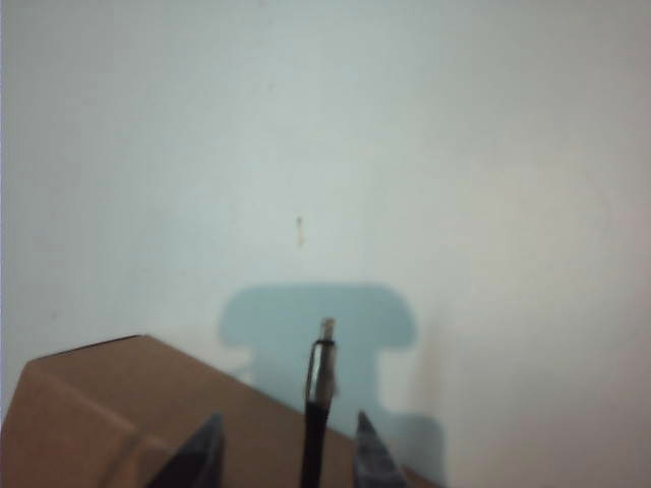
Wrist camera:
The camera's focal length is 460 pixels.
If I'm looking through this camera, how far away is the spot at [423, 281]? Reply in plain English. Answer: The camera sees the spot at [423, 281] at a depth of 19.7 cm.
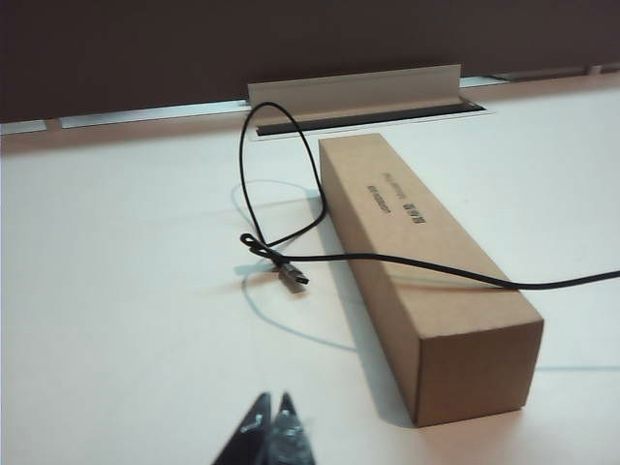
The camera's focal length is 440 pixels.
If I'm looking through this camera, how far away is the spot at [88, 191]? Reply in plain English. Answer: The camera sees the spot at [88, 191] at a depth of 52.4 cm.
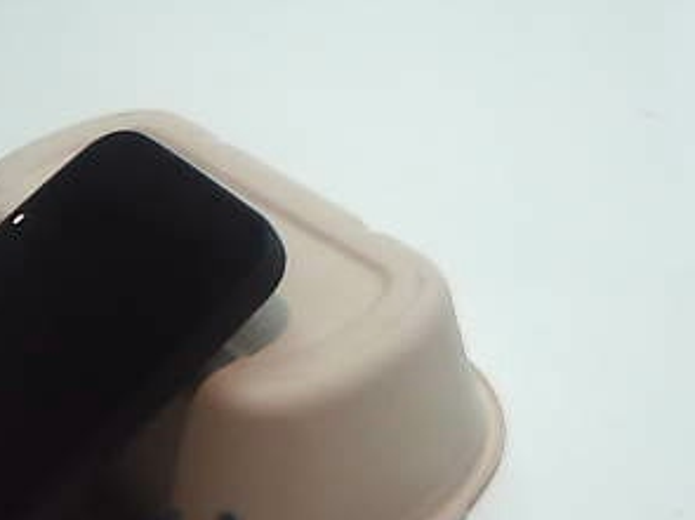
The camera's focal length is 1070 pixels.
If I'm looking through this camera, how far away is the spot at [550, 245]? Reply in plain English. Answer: The camera sees the spot at [550, 245] at a depth of 38.7 cm.
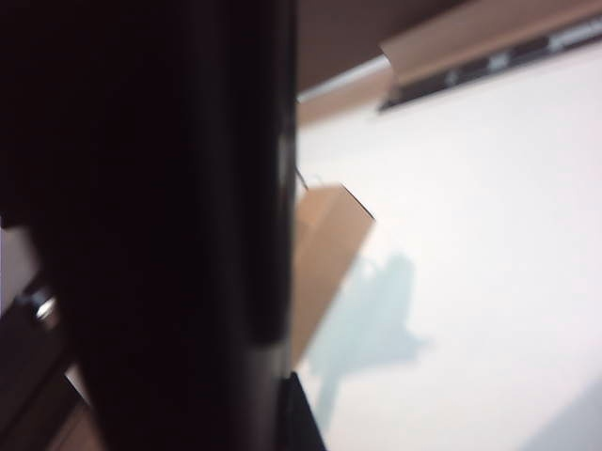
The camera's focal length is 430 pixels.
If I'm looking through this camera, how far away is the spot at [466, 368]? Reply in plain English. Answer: The camera sees the spot at [466, 368] at a depth of 30.9 cm.
